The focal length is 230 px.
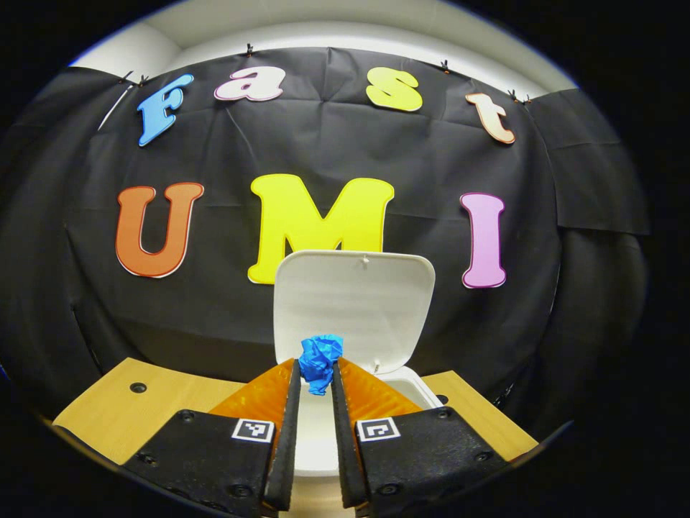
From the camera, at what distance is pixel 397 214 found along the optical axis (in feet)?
2.152

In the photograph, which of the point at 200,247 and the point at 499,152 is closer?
the point at 200,247

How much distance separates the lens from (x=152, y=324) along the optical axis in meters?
0.514

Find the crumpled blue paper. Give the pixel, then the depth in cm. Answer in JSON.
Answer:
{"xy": [321, 358], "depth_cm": 13.4}

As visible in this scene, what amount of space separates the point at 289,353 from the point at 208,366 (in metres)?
0.511

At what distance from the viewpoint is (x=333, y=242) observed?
2.078 feet

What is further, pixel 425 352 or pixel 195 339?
pixel 425 352

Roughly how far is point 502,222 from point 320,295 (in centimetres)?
75.7

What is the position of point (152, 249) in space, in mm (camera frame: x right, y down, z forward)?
(-565, -36, 508)

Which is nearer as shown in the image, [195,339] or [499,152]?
[195,339]

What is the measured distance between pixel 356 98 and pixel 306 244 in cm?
60.9

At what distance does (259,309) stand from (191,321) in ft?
0.740

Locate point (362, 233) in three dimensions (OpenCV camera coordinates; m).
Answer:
(0.051, -0.082, 0.647)

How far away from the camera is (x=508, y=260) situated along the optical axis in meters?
0.702

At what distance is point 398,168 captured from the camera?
25.76 inches

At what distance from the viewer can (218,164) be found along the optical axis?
54.9 centimetres

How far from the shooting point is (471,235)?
66.2 centimetres

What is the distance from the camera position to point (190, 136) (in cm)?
51.3
